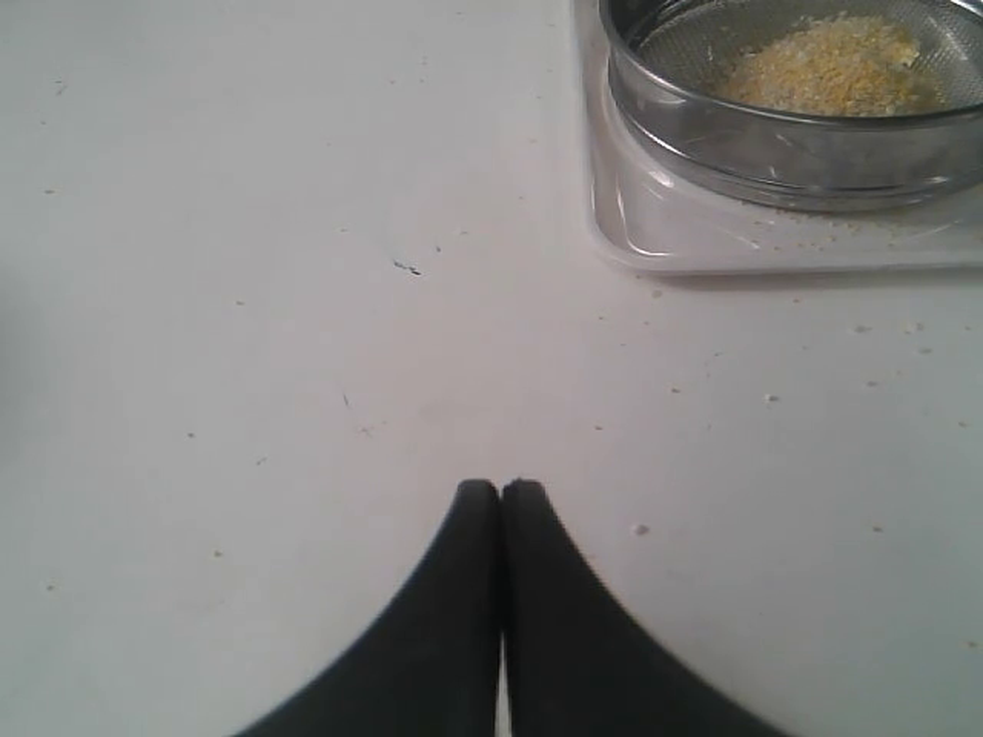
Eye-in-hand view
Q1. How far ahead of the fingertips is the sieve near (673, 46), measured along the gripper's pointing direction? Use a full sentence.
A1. To be level with the sieve near (673, 46), the gripper must still advance 0.342 m.

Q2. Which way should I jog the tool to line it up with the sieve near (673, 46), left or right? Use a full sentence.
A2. In this image, the sieve near (673, 46) sits on the gripper's right.

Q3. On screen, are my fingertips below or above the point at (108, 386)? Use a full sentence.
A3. The fingertips appear below the point at (108, 386) in the image.

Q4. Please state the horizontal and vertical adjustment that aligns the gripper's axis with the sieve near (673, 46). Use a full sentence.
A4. To line the gripper up with the sieve near (673, 46) in its own frame, it should move 0.099 m right and 0.073 m up.

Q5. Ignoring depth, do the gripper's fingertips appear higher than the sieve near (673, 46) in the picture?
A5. No.

